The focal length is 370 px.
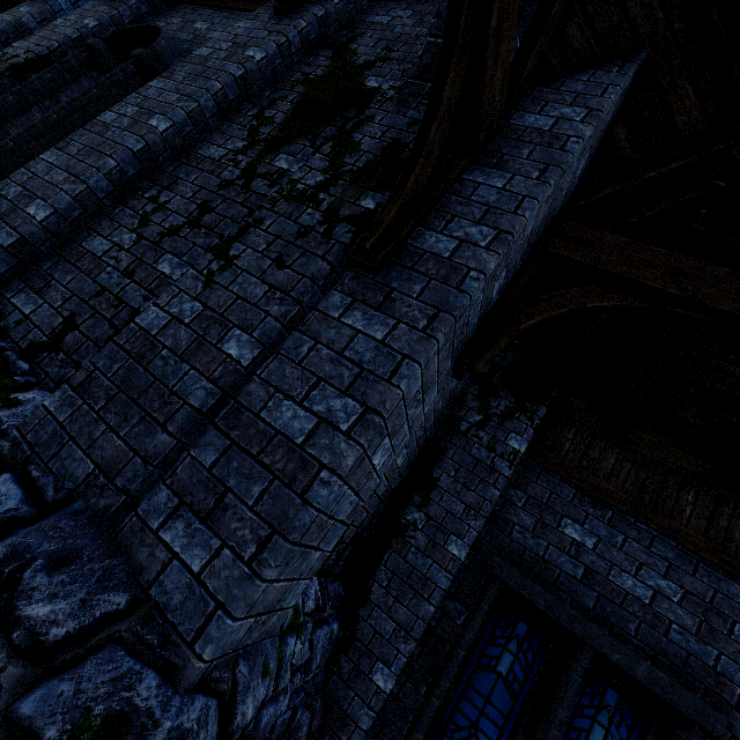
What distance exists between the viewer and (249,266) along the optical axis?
2.64 metres

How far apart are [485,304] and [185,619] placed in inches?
97.8

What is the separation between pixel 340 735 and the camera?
3.64 meters

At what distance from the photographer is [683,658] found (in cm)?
374

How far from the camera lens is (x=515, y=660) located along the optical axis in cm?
420

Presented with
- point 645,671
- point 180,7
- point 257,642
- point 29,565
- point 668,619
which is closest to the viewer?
point 29,565

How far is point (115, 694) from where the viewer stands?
1442 mm

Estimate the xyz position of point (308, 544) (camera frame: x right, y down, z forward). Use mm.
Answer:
(-323, 908, 1932)

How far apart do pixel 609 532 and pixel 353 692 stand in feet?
11.0

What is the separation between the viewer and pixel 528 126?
2908 mm

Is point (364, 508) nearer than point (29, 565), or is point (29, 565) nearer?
point (29, 565)

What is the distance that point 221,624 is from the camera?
63.2 inches

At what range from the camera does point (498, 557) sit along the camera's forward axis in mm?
4289

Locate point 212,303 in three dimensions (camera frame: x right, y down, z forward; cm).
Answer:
(-108, -45, 252)

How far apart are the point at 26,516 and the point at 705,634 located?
587cm

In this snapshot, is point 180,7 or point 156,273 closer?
point 156,273

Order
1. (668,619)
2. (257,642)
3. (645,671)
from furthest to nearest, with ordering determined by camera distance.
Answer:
(668,619), (645,671), (257,642)

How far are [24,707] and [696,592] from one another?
556 centimetres

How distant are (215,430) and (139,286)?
74.0 inches

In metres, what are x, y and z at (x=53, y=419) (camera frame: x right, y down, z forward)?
(-1.94, 0.30, 2.27)

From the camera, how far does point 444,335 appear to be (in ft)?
7.14

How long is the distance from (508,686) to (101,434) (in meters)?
4.82

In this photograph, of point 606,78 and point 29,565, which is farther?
point 606,78
